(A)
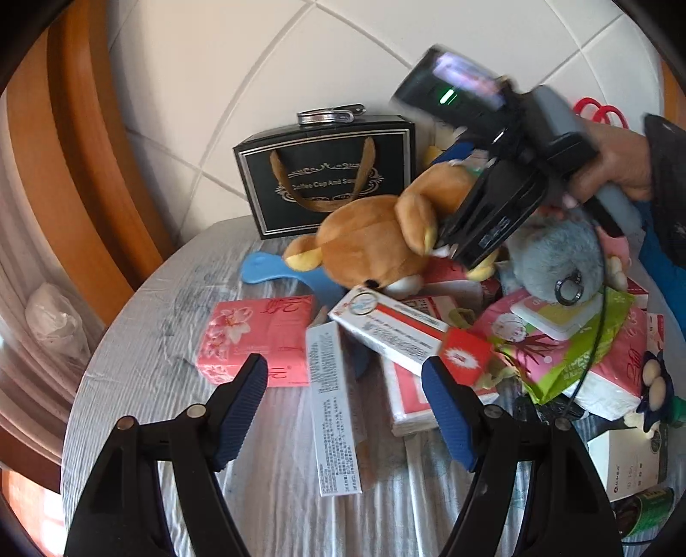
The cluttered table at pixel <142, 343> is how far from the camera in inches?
Approx. 12.2 inches
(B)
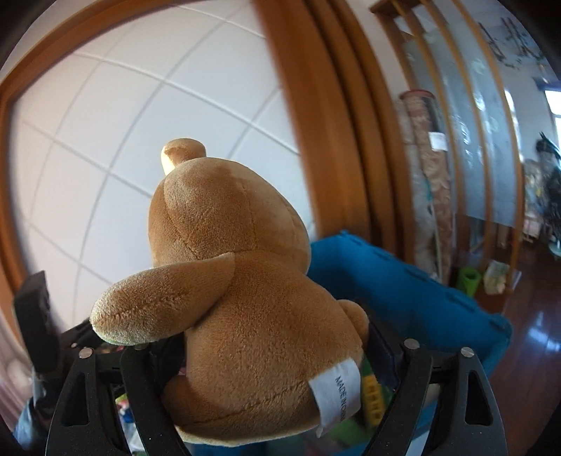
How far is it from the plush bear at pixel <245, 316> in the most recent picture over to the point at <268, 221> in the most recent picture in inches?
Approx. 2.0 inches
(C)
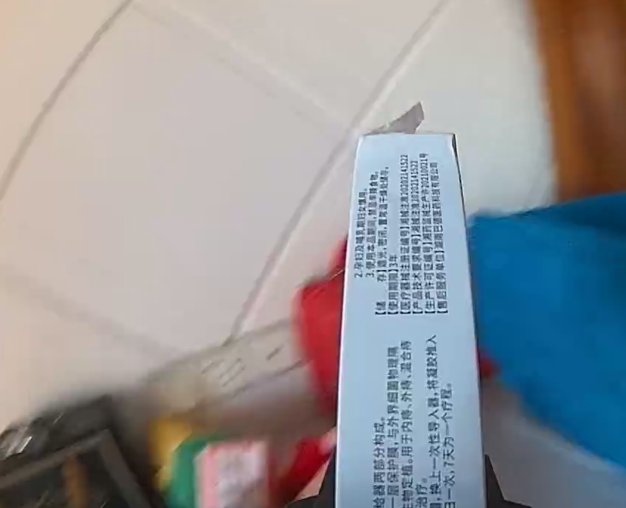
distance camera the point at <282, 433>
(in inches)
Approx. 27.9 inches
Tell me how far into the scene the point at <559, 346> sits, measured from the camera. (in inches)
Approx. 16.8 inches
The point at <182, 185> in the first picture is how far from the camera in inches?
Approx. 18.9 inches
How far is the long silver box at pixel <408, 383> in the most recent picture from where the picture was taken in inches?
Approx. 3.8 inches
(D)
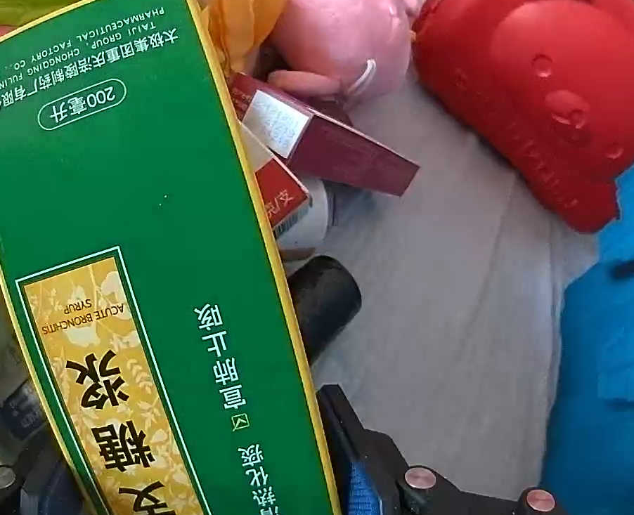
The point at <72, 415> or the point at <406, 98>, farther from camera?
The point at <406, 98>
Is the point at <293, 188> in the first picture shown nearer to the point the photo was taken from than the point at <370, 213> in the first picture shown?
No
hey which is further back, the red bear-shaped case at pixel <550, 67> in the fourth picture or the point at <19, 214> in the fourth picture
The red bear-shaped case at pixel <550, 67> in the fourth picture
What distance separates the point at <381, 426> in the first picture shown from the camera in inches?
Approx. 8.2 inches
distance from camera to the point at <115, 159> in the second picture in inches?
Approx. 24.4 inches
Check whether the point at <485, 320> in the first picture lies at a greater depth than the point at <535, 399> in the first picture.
Yes
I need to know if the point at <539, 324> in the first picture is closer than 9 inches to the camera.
Yes
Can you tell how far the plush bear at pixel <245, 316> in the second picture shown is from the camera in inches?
Approx. 2.8 inches
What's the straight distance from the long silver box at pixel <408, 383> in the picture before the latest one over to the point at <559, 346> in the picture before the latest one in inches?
Approx. 16.4 inches
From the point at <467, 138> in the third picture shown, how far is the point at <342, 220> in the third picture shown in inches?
Approx. 11.8 inches
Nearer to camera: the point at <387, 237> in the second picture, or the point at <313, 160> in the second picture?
The point at <313, 160> in the second picture
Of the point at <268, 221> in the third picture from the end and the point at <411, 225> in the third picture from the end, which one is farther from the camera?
The point at <411, 225> in the third picture from the end
